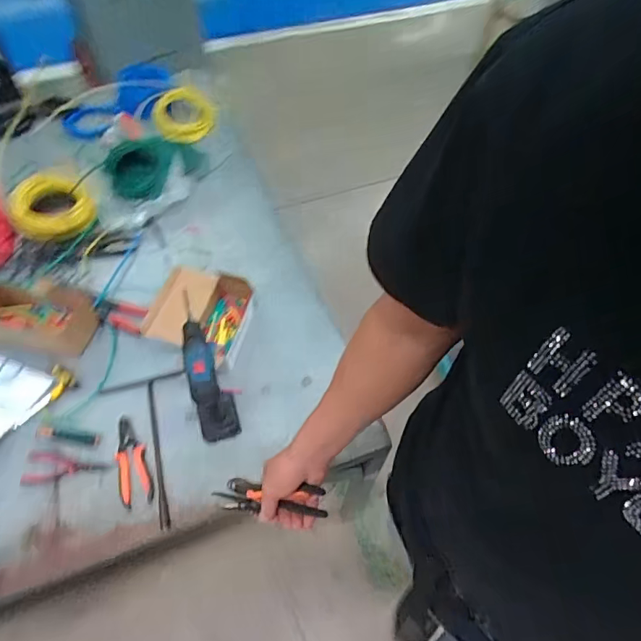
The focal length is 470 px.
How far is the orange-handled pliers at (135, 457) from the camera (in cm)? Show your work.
Edges: (121, 416), (130, 508)
Real size parallel to the image plane: about 17.0 cm
Size in pixels = sqrt((130 - 121)^2 + (508 - 416)^2) = 92 px
Distance from the camera = focal length * real size / size in pixels = 470 * 17.0 / 92 = 86.8 cm
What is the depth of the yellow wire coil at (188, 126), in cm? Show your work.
Edges: (151, 114), (216, 114)
Real size parallel to the image plane: about 21.3 cm
Size in pixels = 216 - 151 = 65 px
Distance from the camera = focal length * real size / size in pixels = 470 * 21.3 / 65 = 154.0 cm
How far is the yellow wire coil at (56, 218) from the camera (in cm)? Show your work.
Edges: (5, 204), (96, 205)
Real size parallel to the image plane: about 22.9 cm
Size in pixels = sqrt((96 - 5)^2 + (205 - 204)^2) = 91 px
Distance from the camera = focal length * real size / size in pixels = 470 * 22.9 / 91 = 118.3 cm
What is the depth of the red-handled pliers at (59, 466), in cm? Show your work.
Edges: (30, 463), (109, 464)
Real size parallel to the image plane: about 14.5 cm
Size in pixels = sqrt((109 - 30)^2 + (464 - 463)^2) = 79 px
Distance from the camera = focal length * real size / size in pixels = 470 * 14.5 / 79 = 86.3 cm
